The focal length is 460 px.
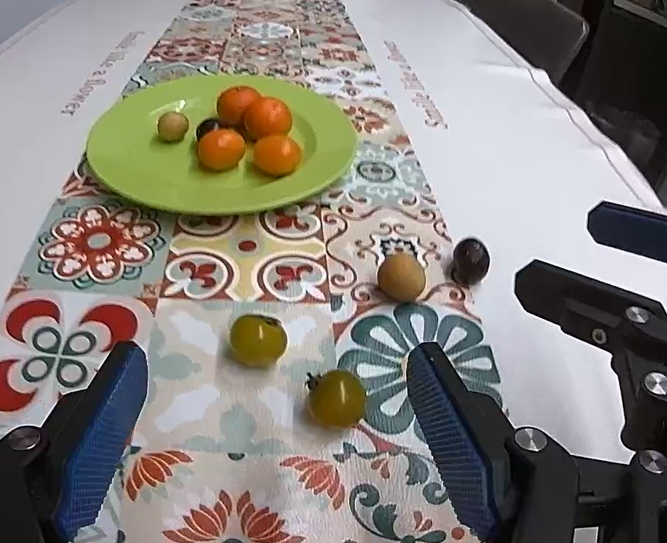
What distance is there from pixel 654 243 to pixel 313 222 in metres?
0.22

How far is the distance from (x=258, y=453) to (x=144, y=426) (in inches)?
2.22

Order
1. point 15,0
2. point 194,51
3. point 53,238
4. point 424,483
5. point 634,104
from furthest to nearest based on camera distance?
point 634,104 > point 15,0 > point 194,51 > point 53,238 > point 424,483

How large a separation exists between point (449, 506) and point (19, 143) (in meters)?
0.44

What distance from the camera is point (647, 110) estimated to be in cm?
193.3

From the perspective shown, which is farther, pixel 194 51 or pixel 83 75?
pixel 194 51

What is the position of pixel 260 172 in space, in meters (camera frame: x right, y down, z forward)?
(-0.055, -0.075, 0.340)

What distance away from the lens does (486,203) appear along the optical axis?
1.190 ft

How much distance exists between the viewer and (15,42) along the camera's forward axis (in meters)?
0.54

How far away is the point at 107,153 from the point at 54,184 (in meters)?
0.05

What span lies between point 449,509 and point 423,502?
14mm

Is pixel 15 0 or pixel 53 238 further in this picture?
pixel 15 0

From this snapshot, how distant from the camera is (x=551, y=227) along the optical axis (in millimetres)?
355

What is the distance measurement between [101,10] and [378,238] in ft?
2.37

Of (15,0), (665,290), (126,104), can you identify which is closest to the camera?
(665,290)

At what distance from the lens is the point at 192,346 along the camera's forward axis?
0.771 feet

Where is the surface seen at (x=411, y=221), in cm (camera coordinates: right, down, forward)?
(5.8, -3.6, 33.3)

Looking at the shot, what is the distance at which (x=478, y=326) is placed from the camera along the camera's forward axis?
0.893 ft

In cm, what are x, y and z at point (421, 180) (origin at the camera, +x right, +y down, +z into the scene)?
(7.5, -7.4, 37.3)

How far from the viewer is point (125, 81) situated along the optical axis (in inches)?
17.59

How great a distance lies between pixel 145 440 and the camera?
193 mm

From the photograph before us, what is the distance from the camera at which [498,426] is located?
0.09 m
